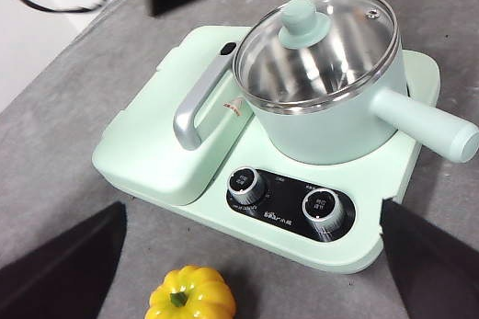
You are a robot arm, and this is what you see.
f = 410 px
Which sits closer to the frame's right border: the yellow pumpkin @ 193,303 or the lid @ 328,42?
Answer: The lid.
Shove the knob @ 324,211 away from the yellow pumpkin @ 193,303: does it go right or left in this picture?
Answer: Right.
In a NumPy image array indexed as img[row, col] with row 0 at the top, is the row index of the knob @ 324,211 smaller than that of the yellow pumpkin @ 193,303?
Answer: Yes.
